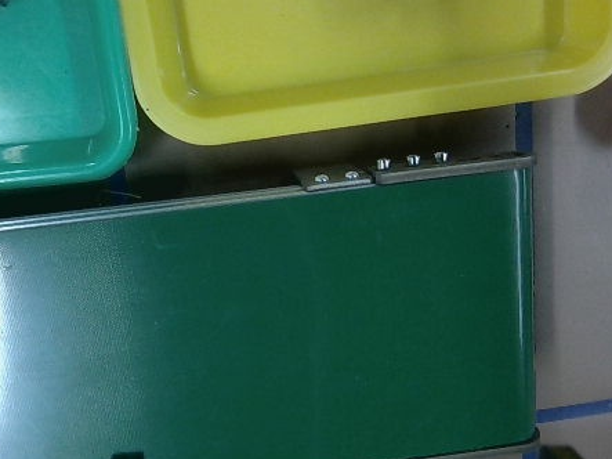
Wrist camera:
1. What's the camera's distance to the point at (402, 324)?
326 mm or so.
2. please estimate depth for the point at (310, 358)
325 mm.
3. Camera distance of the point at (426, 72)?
The point at (426, 72) sits about 357 mm away.
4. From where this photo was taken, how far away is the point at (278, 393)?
It's roughly 328 mm from the lens.
